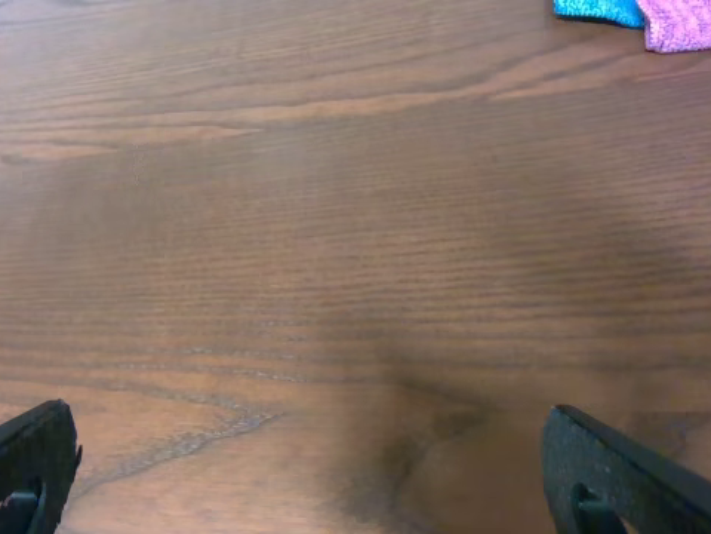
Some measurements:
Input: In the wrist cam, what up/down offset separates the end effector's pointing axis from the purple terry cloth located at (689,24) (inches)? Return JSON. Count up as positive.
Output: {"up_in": 3.3}
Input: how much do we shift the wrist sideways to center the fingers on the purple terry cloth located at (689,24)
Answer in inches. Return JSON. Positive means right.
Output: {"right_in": 8.4}
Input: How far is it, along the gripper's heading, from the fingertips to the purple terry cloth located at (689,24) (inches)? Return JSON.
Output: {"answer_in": 8.8}
